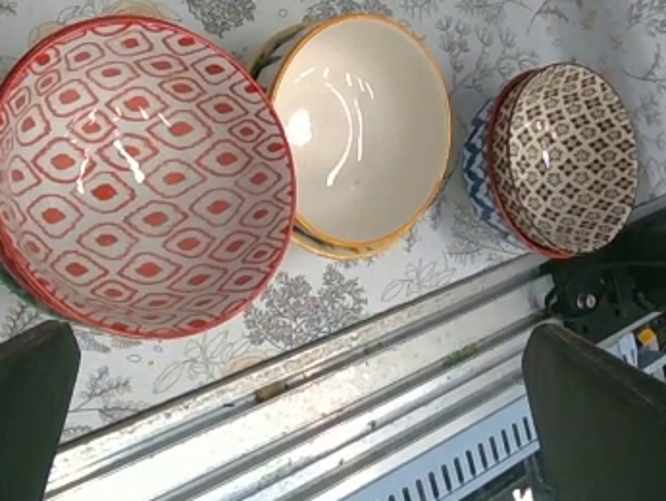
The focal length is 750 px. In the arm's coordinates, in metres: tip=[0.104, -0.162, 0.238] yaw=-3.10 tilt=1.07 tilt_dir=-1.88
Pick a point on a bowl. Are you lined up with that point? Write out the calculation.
Bowl: at (139, 168)
Spot straight below the gripper: (105, 330)
Offset right in the picture ~ 0.027 m
Offset up in the picture ~ 0.068 m
Picture right, in the arm's axes = (cos(yaw), sin(yaw)) = (cos(-3.10), sin(-3.10)) = (-0.999, -0.042)
Picture up, in the arm's axes = (-sin(yaw), cos(yaw)) = (0.042, -0.999)
Move = offset right * picture right + offset up * picture up = 0.027 * (-0.999, -0.042) + 0.068 * (0.042, -0.999) = (-0.024, -0.069) m
Goal = tip + move = (0.104, -0.162) + (-0.024, -0.069) = (0.080, -0.231) m
Distance to move = sqrt((-0.024)**2 + (-0.069)**2) = 0.073 m
Lined up (within 0.02 m)? 0.073 >= 0.02, so no
